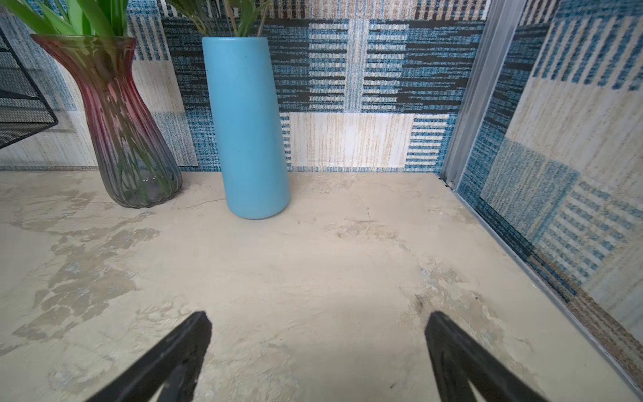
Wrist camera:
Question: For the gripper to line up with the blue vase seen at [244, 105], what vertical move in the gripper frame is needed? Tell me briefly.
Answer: 2.4 inches up.

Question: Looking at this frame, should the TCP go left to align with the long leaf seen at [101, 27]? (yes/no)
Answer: Yes

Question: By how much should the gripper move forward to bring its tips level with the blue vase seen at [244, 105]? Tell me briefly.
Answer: 9.0 inches along the approach axis.

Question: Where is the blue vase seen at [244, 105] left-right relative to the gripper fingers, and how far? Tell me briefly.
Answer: From here, 3.6 inches left.

